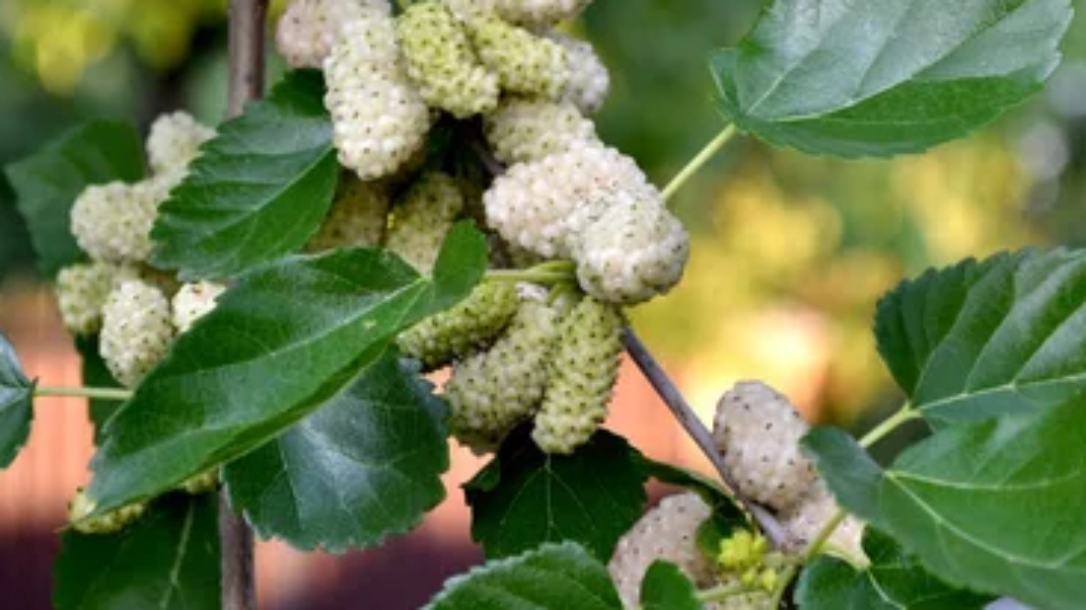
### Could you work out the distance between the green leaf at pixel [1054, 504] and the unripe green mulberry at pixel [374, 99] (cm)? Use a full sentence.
The green leaf at pixel [1054, 504] and the unripe green mulberry at pixel [374, 99] are 13 centimetres apart.

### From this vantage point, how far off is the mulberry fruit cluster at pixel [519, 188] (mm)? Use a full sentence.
The mulberry fruit cluster at pixel [519, 188] has a depth from the camera of 479 millimetres.

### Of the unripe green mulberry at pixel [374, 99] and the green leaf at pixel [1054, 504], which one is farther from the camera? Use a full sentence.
Between the green leaf at pixel [1054, 504] and the unripe green mulberry at pixel [374, 99], the one lying at greater depth is the unripe green mulberry.

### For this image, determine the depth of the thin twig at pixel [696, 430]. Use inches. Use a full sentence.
The thin twig at pixel [696, 430] has a depth from the camera of 19 inches.

